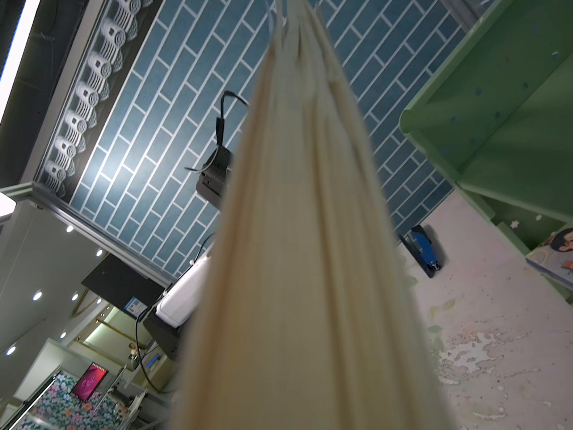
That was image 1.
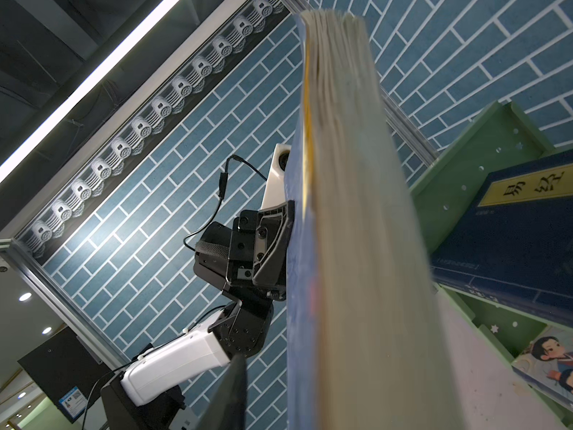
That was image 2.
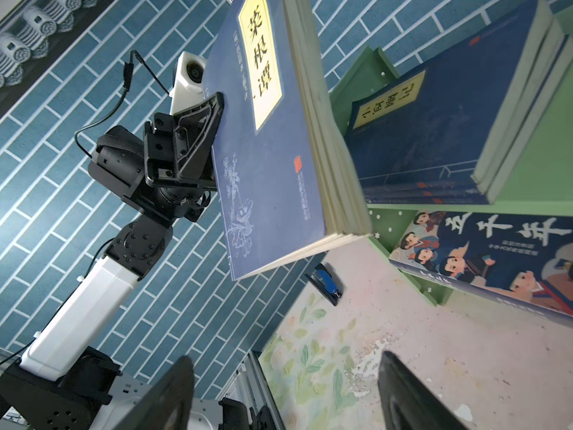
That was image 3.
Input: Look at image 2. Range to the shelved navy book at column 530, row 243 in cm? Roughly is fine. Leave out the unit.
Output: 19
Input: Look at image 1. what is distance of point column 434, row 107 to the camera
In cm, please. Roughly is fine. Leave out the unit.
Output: 24
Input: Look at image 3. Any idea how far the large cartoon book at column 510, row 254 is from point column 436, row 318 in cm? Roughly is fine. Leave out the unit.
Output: 21
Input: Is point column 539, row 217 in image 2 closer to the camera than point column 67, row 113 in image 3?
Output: Yes
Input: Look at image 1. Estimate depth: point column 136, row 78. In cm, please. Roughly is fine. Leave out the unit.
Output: 62
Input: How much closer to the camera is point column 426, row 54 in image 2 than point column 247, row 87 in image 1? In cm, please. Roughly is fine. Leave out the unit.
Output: 9
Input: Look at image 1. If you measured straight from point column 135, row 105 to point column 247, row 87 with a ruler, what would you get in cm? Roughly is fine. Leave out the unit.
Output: 30
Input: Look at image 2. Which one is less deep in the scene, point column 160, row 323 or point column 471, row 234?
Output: point column 471, row 234
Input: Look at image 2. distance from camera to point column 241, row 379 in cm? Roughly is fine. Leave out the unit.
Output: 8
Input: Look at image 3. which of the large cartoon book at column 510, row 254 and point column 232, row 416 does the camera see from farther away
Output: point column 232, row 416
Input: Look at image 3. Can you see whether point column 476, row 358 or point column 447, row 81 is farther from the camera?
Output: point column 476, row 358
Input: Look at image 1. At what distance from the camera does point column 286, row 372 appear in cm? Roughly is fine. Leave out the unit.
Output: 8
